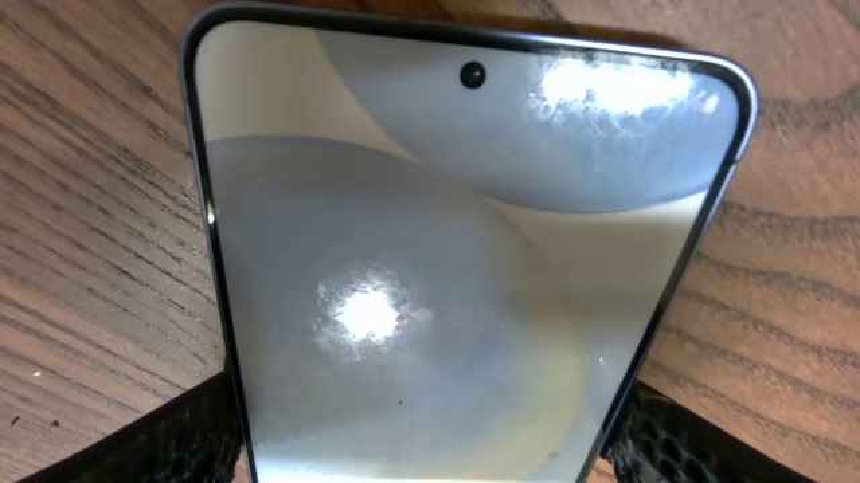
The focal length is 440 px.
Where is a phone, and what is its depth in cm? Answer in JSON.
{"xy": [464, 175], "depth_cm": 6.7}
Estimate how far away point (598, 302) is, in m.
0.078
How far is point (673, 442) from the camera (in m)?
0.073
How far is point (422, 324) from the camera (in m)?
0.080
